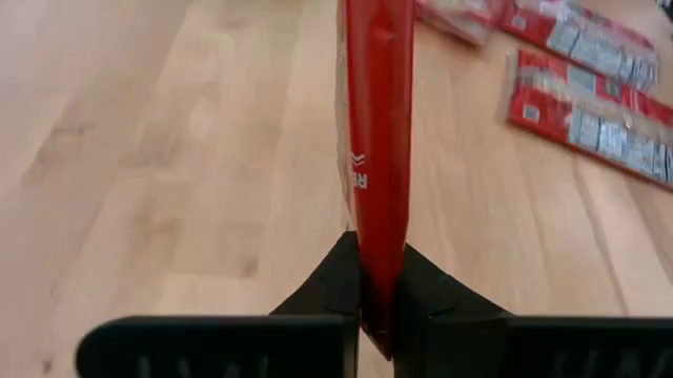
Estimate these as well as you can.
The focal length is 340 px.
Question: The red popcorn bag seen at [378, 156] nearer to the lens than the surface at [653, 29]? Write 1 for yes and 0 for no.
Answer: 1

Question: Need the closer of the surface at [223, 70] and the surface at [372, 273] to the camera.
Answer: surface at [372, 273]

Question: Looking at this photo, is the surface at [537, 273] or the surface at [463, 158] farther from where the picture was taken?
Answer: surface at [463, 158]

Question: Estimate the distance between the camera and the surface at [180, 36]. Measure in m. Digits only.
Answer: 0.272

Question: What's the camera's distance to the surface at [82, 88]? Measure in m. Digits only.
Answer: 0.231

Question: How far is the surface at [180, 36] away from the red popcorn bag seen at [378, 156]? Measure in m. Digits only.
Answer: 0.273

